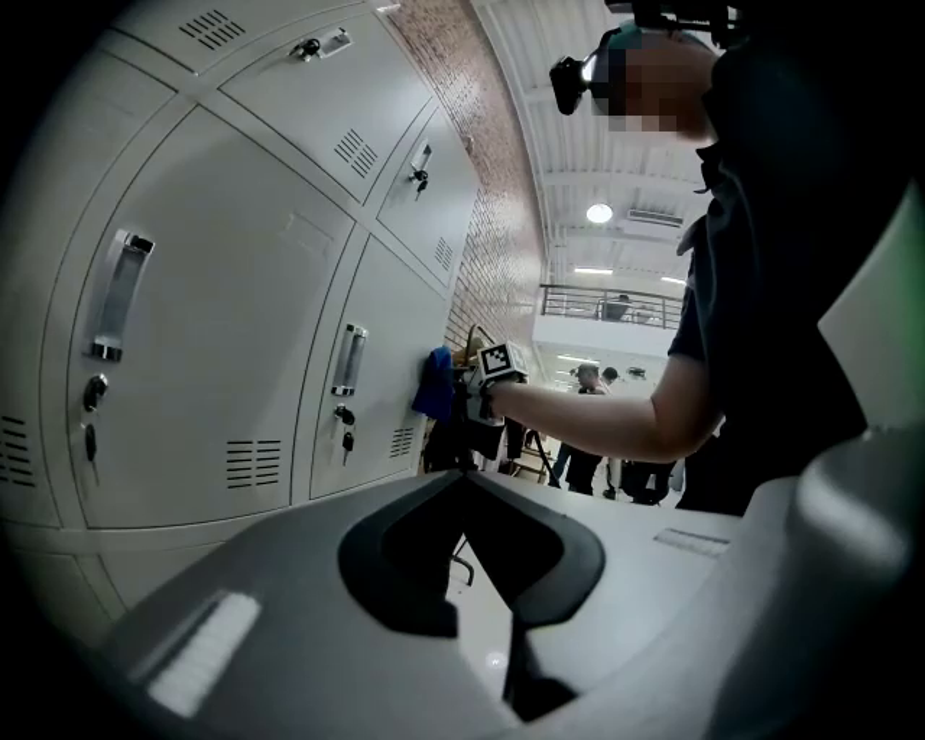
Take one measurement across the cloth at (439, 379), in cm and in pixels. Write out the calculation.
Actual size ≈ 16.1 cm
Opposite edges: (429, 417), (448, 349)
Size in pixels = √((448 - 429)² + (417 - 349)²) = 71 px
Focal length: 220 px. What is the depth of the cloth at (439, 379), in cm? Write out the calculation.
Distance = focal length × actual size / size in pixels = 220 × 16.1 / 71 = 49.9 cm
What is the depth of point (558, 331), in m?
5.201
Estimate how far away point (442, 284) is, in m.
0.508
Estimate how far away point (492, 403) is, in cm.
42.0
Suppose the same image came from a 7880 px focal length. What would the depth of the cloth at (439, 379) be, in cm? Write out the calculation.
Distance = focal length × actual size / size in pixels = 7880 × 16.1 / 71 = 1786.9 cm
